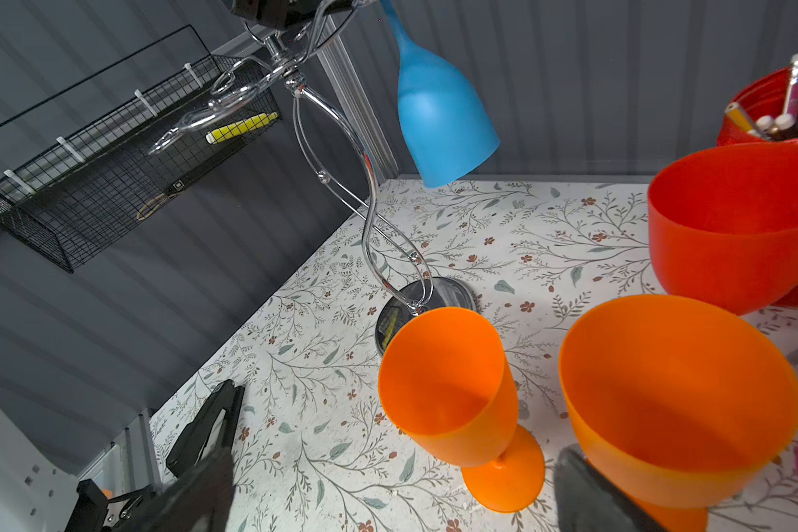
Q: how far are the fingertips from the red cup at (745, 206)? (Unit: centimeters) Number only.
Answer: 28.9
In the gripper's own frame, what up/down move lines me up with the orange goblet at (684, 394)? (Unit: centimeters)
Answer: down 5.1
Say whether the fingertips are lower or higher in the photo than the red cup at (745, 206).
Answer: lower
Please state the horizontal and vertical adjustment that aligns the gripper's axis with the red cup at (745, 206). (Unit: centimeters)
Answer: right 24.3 and up 3.2
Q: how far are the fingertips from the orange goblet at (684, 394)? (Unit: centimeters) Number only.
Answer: 19.4
